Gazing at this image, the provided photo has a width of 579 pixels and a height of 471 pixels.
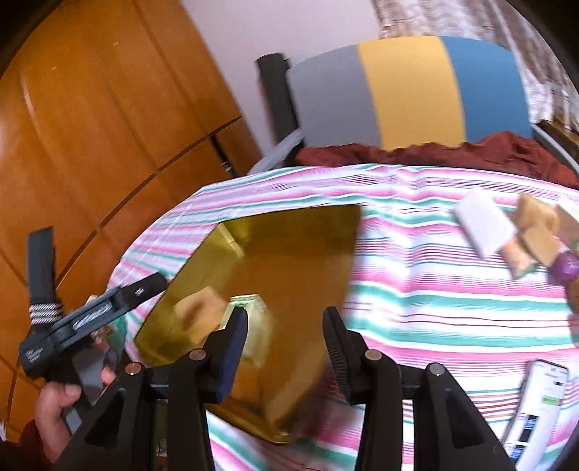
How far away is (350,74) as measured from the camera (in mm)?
674

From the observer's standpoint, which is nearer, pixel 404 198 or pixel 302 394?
pixel 302 394

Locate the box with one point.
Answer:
[249,304]

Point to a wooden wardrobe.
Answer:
[90,126]

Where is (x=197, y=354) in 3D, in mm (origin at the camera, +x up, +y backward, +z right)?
(-39, -75, -34)

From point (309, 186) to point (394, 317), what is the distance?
0.34m

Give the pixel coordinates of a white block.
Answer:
(483, 225)

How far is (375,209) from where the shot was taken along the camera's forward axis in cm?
32.3

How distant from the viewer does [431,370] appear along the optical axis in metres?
0.06

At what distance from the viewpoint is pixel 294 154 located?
0.95 metres

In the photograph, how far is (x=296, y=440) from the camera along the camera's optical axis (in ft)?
0.48

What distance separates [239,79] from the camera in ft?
3.55

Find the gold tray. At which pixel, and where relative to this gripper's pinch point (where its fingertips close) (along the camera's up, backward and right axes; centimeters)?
(318, 231), offset (6.9, -20.7, 5.1)

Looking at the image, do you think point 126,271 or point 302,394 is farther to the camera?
point 126,271

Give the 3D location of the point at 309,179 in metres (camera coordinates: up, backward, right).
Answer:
(0.170, -0.491, 0.058)

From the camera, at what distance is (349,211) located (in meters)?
0.28

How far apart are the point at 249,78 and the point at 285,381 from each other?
1512mm

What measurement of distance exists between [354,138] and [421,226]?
0.75 m

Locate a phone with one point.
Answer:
(539, 401)

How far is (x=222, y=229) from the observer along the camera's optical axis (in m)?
0.41

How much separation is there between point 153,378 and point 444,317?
239mm

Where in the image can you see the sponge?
(195,307)

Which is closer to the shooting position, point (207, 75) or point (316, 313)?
point (316, 313)
